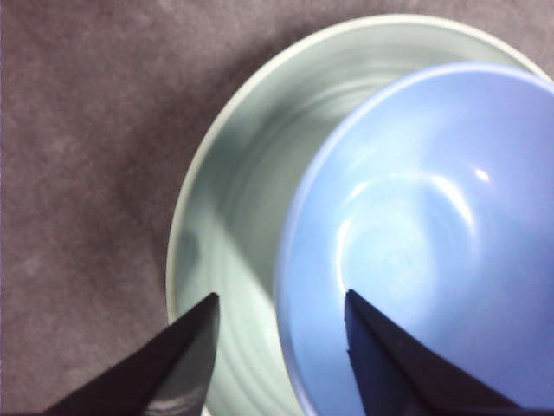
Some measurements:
> Give the pixel coordinates of a bowl.
(433, 243)
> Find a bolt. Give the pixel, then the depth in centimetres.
can't see any bolt
